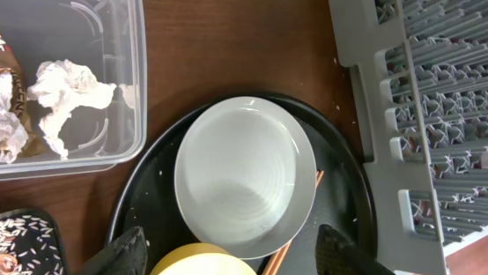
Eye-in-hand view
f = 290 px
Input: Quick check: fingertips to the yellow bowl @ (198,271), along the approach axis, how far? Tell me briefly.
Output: Looks like 11.1cm.
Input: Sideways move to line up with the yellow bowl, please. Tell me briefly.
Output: About 3.1cm left, I think.
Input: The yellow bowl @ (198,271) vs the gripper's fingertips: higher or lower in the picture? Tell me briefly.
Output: In the picture, the yellow bowl @ (198,271) appears lower than the gripper's fingertips.
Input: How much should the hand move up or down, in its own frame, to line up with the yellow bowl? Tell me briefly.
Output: 15.2cm down in the wrist view.
